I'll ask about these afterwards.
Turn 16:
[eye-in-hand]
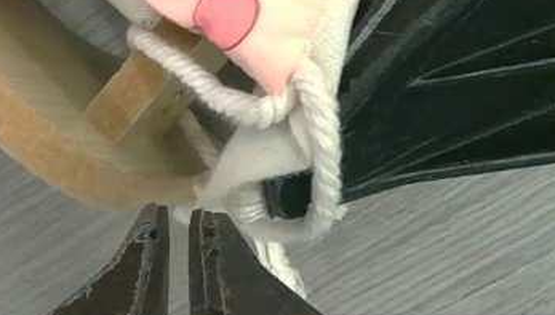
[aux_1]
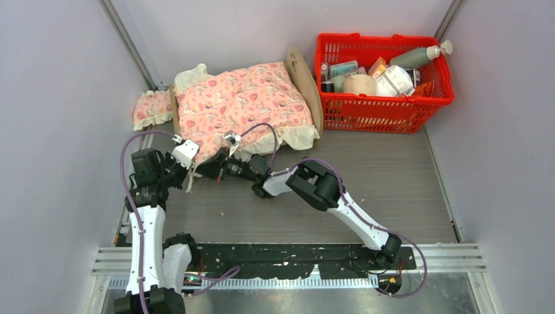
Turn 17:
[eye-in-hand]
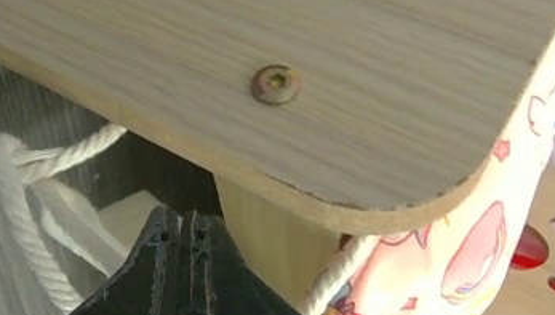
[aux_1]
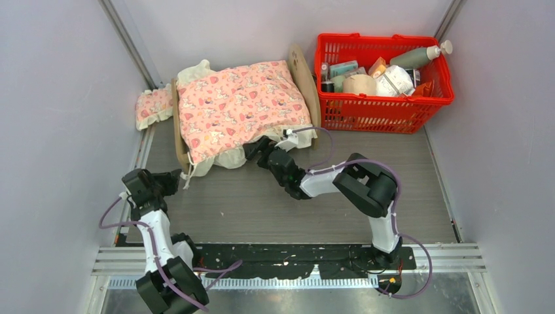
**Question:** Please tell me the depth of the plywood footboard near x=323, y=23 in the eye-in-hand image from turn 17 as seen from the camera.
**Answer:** 18.9 centimeters

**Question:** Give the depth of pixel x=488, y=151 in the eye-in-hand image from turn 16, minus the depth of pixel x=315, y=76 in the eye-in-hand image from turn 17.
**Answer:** -3.4 centimeters

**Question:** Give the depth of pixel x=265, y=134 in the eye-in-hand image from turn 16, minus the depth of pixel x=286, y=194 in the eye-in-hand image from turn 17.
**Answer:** -2.7 centimeters

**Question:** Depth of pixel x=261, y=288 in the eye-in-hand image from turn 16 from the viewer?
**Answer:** 9.6 centimeters

